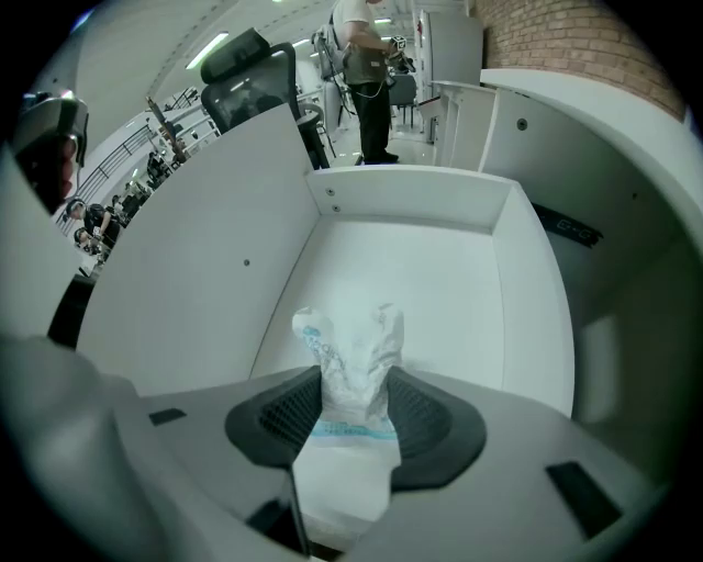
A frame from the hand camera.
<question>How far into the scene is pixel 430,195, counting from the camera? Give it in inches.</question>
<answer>about 7.9 inches</answer>
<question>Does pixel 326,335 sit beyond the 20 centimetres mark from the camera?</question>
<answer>no</answer>
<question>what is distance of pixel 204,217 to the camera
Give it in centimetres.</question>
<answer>about 10.9 centimetres</answer>
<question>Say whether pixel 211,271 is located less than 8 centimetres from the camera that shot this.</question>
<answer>no</answer>
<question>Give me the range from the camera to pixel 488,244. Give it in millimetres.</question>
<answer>about 200 millimetres</answer>
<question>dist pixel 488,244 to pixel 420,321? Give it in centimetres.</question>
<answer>about 16.0 centimetres</answer>
